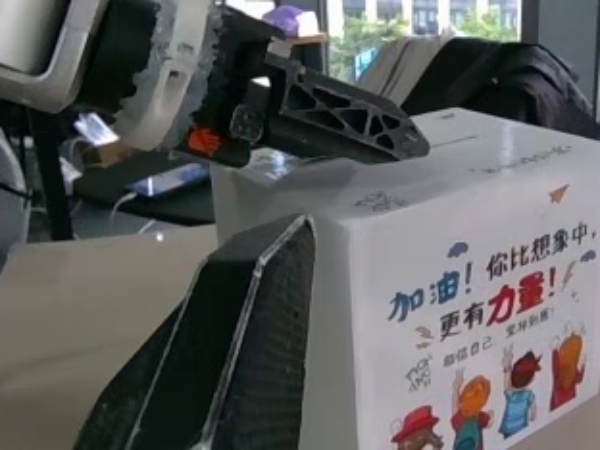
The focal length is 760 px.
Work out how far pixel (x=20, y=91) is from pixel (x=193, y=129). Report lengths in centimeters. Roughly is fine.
6 centimeters
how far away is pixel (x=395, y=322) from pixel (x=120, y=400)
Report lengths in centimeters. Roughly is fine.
25 centimeters
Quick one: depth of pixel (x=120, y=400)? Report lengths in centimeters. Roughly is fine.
7 centimeters
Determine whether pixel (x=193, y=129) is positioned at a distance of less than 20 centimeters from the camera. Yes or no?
No
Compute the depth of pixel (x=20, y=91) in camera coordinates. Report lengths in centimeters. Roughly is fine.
28 centimeters
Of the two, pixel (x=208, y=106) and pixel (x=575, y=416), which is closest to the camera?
Pixel (x=208, y=106)
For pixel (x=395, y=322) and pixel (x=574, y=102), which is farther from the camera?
Pixel (x=574, y=102)
